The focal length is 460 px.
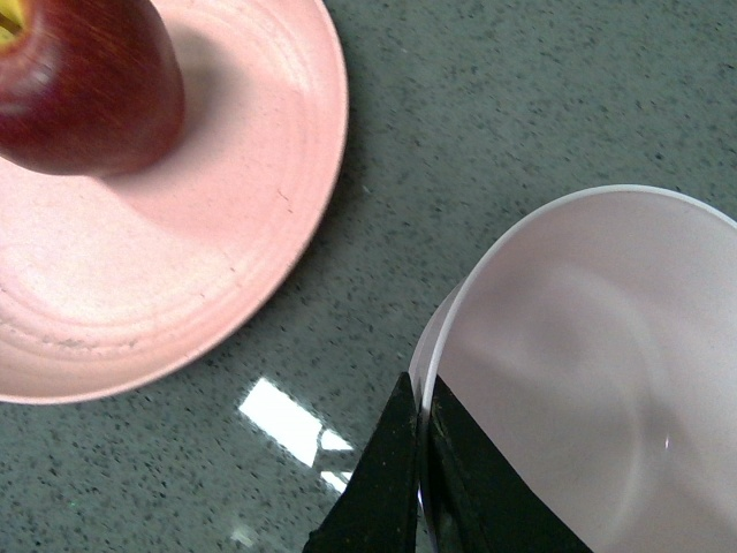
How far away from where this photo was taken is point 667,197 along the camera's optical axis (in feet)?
0.334

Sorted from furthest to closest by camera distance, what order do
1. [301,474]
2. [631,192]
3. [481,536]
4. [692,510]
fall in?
[301,474] > [692,510] > [631,192] > [481,536]

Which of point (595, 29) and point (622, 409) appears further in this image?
point (595, 29)

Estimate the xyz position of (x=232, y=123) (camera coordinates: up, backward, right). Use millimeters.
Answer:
(70, -203, -61)

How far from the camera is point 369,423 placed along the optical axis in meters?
0.174

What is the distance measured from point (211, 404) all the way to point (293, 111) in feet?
0.420

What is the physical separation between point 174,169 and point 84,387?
9.7cm

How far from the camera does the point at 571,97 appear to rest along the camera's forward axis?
0.193m

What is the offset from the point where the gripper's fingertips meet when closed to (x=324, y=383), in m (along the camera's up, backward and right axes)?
(-0.017, -0.080, -0.025)

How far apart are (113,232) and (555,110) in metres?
0.197

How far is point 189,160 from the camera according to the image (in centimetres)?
20.2

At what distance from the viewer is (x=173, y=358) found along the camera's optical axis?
166 millimetres

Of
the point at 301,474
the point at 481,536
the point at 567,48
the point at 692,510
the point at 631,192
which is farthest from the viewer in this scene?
the point at 567,48

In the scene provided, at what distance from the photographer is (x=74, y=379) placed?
0.171 m

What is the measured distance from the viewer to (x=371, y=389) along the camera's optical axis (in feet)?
0.580

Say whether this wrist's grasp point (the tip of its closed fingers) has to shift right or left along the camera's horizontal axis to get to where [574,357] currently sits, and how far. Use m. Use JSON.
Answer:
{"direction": "right", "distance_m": 0.061}

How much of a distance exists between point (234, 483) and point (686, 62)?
0.252m

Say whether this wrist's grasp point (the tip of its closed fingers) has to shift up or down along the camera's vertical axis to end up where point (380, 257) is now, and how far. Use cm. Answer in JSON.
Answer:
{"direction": "up", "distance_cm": 3.2}

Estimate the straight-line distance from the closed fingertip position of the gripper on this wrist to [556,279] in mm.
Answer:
73

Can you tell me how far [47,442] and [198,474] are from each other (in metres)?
0.067

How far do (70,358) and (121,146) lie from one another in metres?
0.086

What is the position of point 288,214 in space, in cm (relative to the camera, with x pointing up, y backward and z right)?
(2.7, -18.6, -3.3)

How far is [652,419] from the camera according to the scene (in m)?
0.148

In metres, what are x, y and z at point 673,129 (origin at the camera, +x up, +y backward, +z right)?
(0.062, -0.186, 0.124)

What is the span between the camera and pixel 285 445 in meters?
0.176

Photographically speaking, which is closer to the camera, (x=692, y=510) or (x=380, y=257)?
(x=692, y=510)

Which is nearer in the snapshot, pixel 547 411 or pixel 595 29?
pixel 547 411
